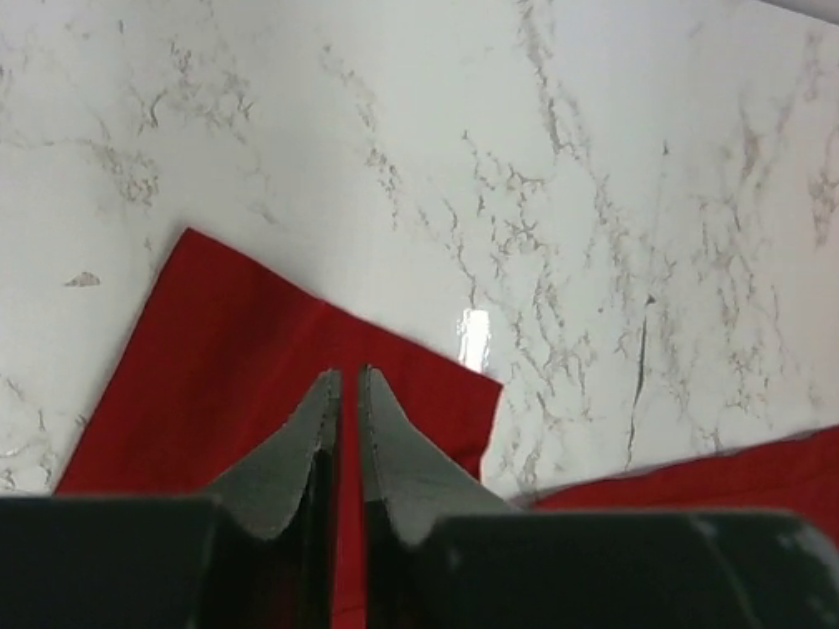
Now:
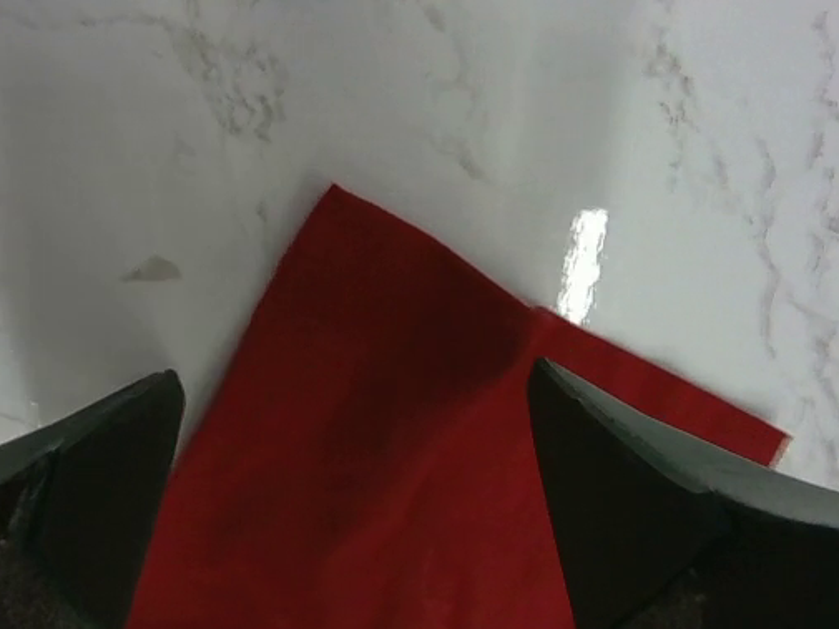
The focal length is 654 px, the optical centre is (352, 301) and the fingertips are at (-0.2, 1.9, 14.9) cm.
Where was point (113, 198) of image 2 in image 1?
[60, 238]
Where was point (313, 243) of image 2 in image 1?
[179, 262]
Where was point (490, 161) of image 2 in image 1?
[281, 214]
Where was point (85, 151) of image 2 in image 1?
[45, 212]
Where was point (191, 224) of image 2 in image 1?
[106, 252]
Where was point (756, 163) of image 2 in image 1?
[445, 213]
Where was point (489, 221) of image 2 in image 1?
[284, 248]
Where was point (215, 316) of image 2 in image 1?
[121, 306]
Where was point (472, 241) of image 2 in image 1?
[275, 260]
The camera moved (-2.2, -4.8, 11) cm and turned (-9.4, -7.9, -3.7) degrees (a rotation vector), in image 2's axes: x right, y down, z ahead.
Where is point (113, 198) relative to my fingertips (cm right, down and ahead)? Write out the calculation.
In image 1: (60, 238)
Lens distortion: small
Corrected for the turn = (60, 238) rotated by (9.4, 7.9, 3.7) degrees = (163, 117)
Shift in y = 117 - 198 = -81 px
Pixels from centre = 117 - 301 = -184 px
Depth = (focal length * move down - pixels from centre * move ahead) / shift = (654 * (-4.8) - (-184) * 11) / (-81) = (-3139.2 - (-2024)) / (-81) = -1115.2 / (-81) = 13.8 cm
Right of the camera = (x - centre x) * depth / focal length = (113 - 352) * 13.8 / 654 = -5.0 cm
Down from the camera = (y - centre y) * depth / focal length = (198 - 301) * 13.8 / 654 = -2.2 cm
Offset = (right, down, depth) - fingertips = (-5.0, -2.2, 13.8) - (-0.2, 1.9, 14.9) = (-4.8, -4.1, -1.1) cm
Between the fingers? no
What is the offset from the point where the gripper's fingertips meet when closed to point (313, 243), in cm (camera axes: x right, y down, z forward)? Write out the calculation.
In image 1: (179, 262)
Lens distortion: small
Corrected for the turn = (179, 262) rotated by (9.4, 7.9, 3.7) degrees = (276, 146)
Shift in y = 146 - 243 = -97 px
Pixels from centre = 146 - 301 = -155 px
Depth = (focal length * move down - pixels from centre * move ahead) / shift = (654 * (-4.8) - (-155) * 11) / (-97) = (-3139.2 - (-1705)) / (-97) = -1434.2 / (-97) = 14.8 cm
Right of the camera = (x - centre x) * depth / focal length = (313 - 352) * 14.8 / 654 = -0.9 cm
Down from the camera = (y - centre y) * depth / focal length = (243 - 301) * 14.8 / 654 = -1.3 cm
Offset = (right, down, depth) - fingertips = (-0.9, -1.3, 14.8) - (-0.2, 1.9, 14.9) = (-0.7, -3.2, -0.1) cm
Between the fingers? no
